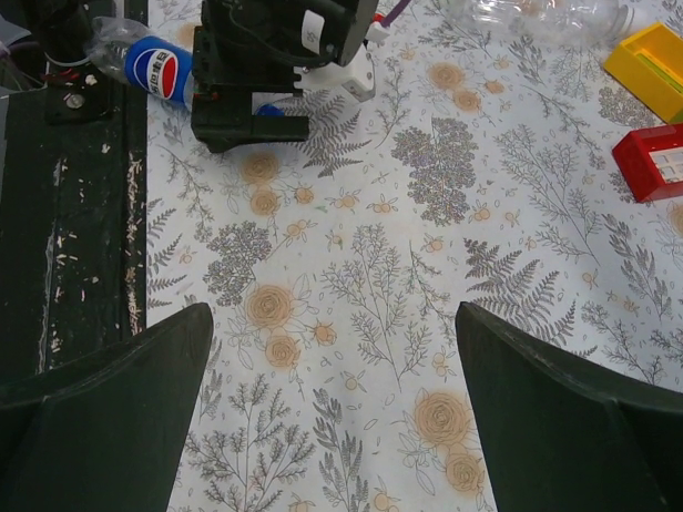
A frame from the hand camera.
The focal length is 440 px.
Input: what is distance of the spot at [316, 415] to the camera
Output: 34.9 cm
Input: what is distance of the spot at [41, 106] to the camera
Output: 47.4 cm
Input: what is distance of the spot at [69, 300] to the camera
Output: 38.9 cm
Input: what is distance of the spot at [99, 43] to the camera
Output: 46.3 cm
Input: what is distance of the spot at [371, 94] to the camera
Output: 40.6 cm
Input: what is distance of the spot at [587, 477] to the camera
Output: 7.2 cm
